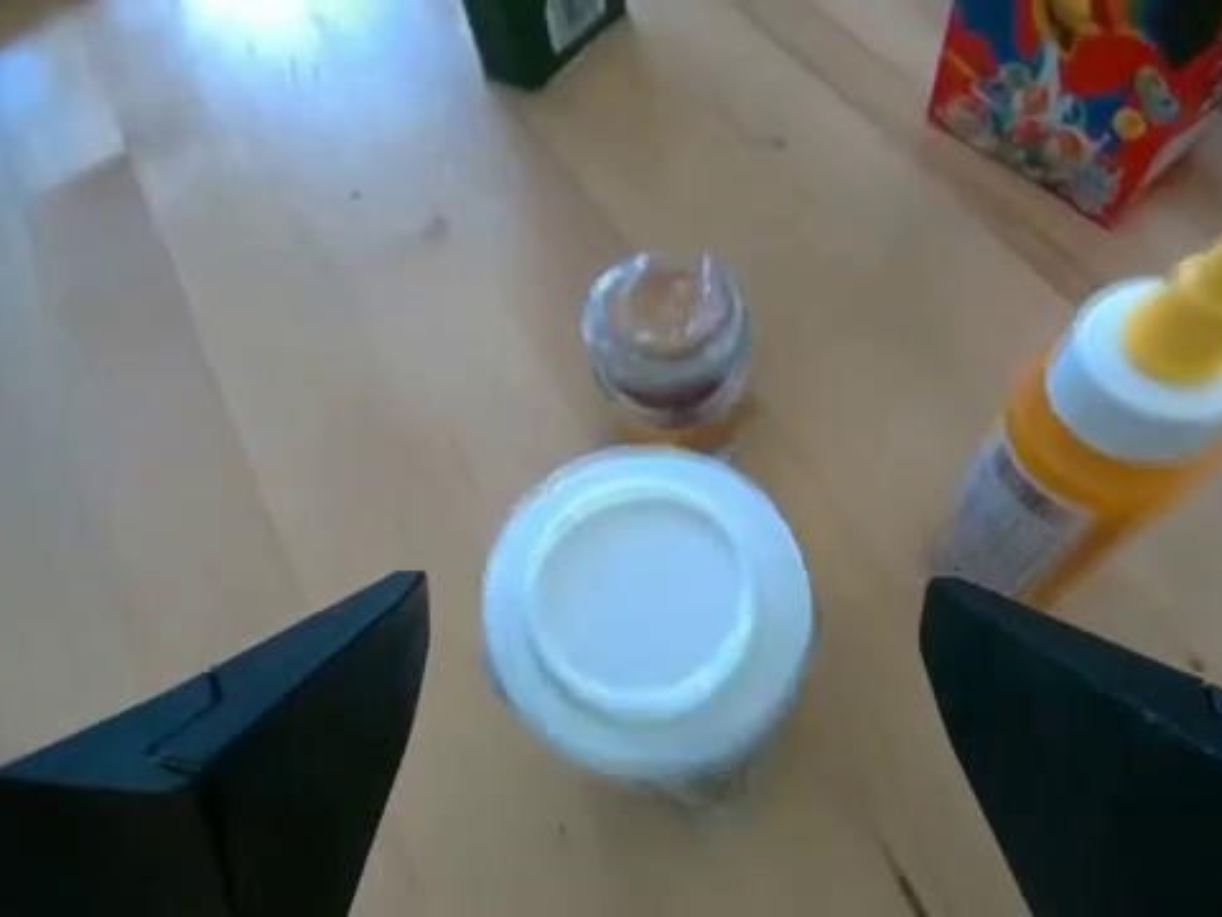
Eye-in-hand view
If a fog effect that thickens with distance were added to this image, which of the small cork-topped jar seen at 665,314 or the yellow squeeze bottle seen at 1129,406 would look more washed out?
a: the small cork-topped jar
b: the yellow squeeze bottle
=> a: the small cork-topped jar
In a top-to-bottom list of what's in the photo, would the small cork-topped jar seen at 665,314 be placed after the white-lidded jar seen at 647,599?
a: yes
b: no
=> b: no
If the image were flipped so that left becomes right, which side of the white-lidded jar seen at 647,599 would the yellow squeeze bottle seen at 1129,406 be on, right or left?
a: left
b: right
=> a: left
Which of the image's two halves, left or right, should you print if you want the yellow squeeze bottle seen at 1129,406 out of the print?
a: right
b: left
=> b: left
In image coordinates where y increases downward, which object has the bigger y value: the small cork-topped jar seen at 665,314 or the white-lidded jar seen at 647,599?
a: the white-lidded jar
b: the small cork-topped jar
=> a: the white-lidded jar
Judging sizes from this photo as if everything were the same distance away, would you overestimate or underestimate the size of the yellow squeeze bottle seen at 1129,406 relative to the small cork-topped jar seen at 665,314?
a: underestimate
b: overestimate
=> b: overestimate
